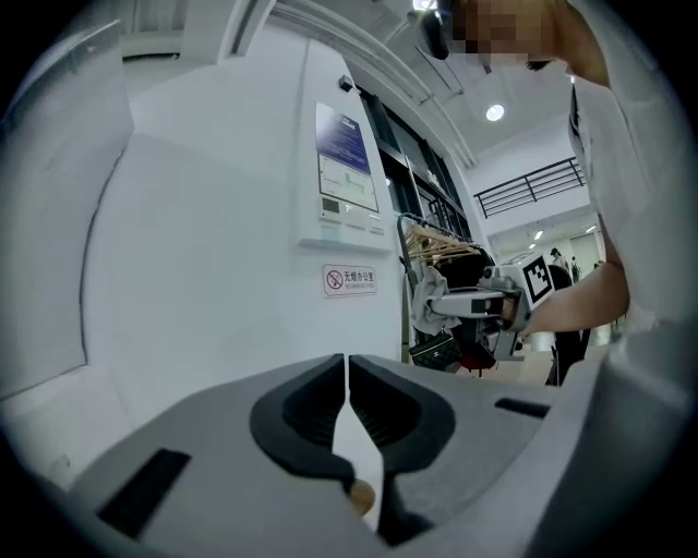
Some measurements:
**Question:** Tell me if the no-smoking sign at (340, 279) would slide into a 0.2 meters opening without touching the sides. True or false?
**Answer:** True.

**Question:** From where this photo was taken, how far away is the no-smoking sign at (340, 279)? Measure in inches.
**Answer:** 22.9

